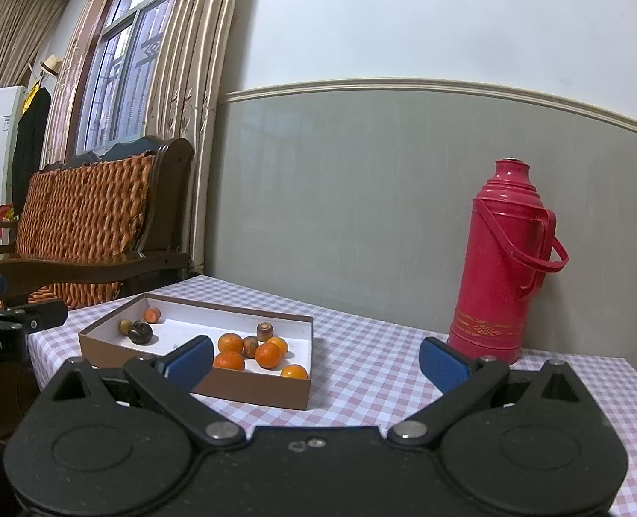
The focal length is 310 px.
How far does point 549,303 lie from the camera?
22.20 inches

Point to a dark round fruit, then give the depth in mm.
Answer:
[140,333], 438 mm

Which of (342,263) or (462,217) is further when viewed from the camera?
(342,263)

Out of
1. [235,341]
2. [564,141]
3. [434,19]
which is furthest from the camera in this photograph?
[434,19]

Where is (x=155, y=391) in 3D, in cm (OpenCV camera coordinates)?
(-4.0, 3.3, 6.6)

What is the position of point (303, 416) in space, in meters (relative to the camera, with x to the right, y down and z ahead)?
(-0.017, 0.186, 0.343)

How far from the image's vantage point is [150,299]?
545 millimetres

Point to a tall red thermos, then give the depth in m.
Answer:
[503,260], 0.472 m

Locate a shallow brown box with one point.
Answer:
(257,386)

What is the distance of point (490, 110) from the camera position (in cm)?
57.9

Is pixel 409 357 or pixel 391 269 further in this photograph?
pixel 391 269

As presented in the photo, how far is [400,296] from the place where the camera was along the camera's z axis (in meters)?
0.714

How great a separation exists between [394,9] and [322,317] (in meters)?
0.828

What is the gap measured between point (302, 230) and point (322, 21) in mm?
625

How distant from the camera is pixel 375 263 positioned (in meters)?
0.733

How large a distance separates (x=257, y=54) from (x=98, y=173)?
0.697 m

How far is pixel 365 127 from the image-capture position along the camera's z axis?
708mm

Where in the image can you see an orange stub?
(152, 314)

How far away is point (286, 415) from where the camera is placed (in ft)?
1.124

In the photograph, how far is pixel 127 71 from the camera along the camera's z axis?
1302mm

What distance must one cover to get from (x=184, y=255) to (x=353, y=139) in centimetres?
56.6
